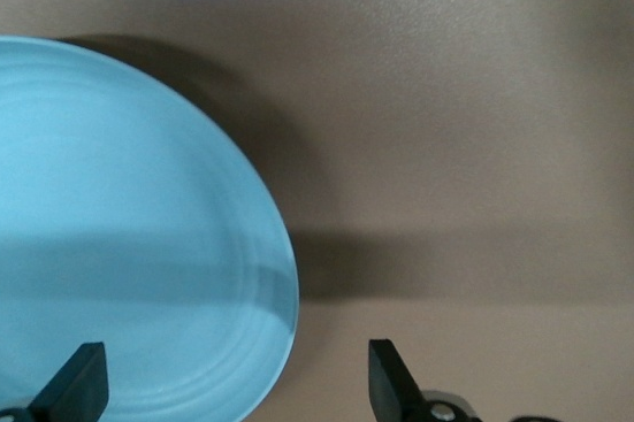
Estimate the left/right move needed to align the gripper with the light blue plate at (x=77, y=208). left: 0.073m
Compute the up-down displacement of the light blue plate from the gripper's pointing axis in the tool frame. up: 0.045m
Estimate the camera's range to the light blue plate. 0.194m
